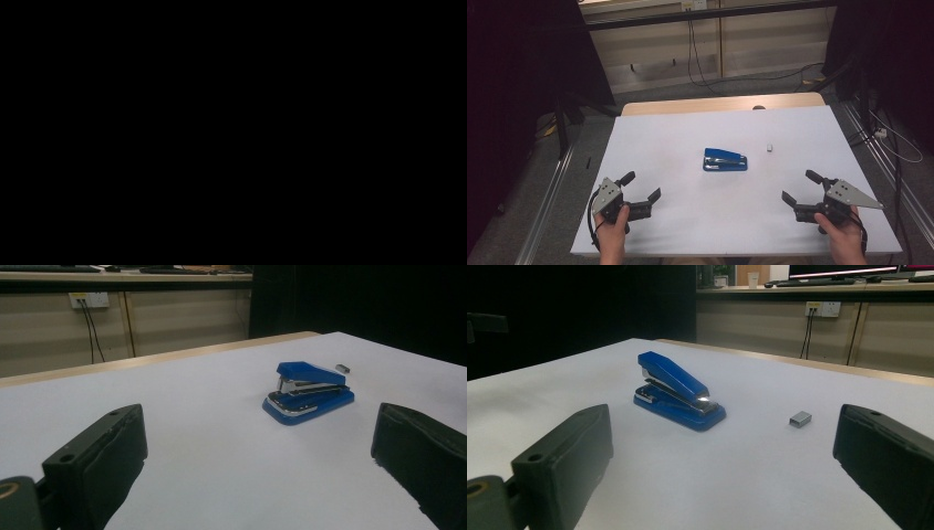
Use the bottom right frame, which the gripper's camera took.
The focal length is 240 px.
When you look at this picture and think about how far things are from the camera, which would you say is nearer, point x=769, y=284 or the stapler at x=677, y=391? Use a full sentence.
Of point x=769, y=284 and the stapler at x=677, y=391, the one in front from the camera's view is the stapler at x=677, y=391.
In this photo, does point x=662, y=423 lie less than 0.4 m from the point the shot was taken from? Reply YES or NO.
YES.
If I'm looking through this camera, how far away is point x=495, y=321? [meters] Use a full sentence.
Point x=495, y=321 lies at roughly 0.338 m from the camera.
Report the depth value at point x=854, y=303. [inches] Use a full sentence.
The depth of point x=854, y=303 is 48.6 in.
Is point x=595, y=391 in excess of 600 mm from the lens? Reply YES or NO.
NO.
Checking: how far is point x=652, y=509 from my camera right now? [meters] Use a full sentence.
Along the camera's viewing axis, point x=652, y=509 is 0.178 m out.
